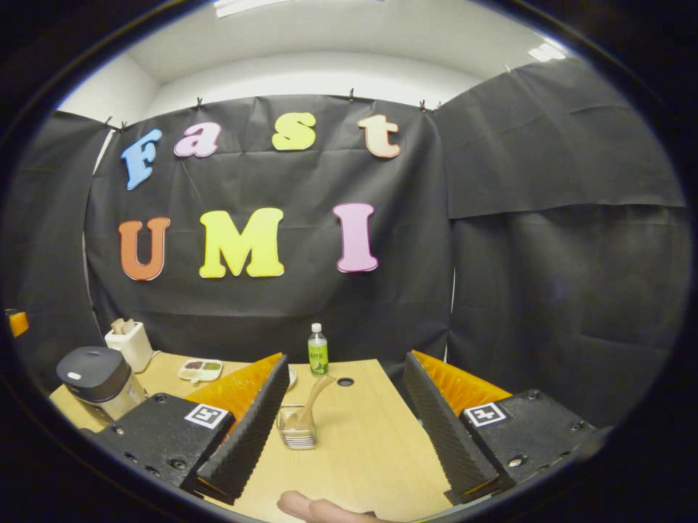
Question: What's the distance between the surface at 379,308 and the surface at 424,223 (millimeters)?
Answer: about 442 mm

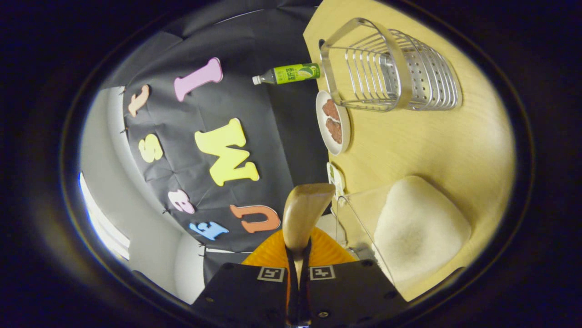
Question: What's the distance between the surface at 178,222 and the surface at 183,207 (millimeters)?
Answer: about 286 mm

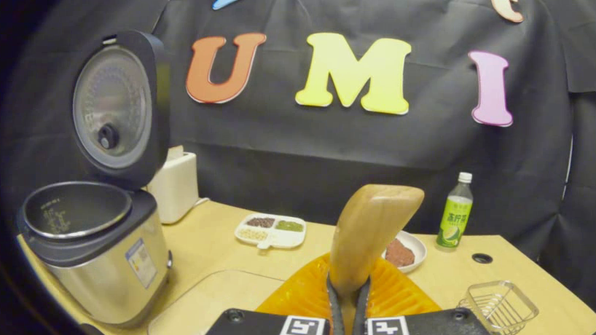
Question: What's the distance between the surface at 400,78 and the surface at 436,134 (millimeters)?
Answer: about 222 mm

